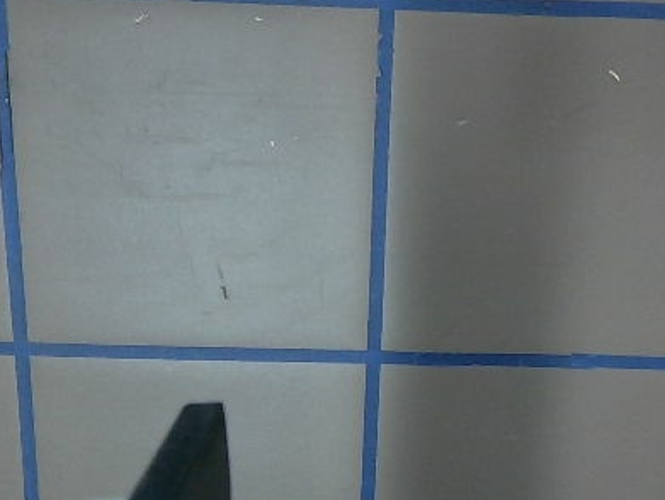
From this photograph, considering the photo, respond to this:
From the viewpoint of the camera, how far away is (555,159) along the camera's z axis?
50.7 centimetres

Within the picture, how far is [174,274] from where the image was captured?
53.8 cm

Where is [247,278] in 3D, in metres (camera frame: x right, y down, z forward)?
(-0.057, 0.019, 0.536)

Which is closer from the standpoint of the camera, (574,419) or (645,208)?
(645,208)

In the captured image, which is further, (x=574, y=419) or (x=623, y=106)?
(x=574, y=419)

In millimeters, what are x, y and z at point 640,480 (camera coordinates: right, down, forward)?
(219, 165, 552)

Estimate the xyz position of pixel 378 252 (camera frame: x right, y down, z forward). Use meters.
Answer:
(0.031, 0.002, 0.528)

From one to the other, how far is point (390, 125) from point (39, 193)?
23.2cm

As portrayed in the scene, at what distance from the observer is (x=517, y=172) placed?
20.10 inches

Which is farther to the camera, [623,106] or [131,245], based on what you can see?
[131,245]

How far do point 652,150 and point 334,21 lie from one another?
8.81 inches

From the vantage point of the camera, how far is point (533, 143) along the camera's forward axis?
0.51 meters

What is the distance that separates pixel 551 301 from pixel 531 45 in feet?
0.56

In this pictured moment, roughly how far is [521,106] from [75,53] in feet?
0.94

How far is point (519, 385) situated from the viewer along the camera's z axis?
1.779ft

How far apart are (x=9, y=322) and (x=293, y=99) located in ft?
0.80

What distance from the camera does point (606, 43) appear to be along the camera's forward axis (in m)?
0.49

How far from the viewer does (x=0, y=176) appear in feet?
1.73

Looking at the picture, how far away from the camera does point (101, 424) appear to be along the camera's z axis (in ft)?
1.85

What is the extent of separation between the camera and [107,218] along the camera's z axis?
20.93 inches

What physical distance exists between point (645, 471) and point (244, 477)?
28.5 centimetres
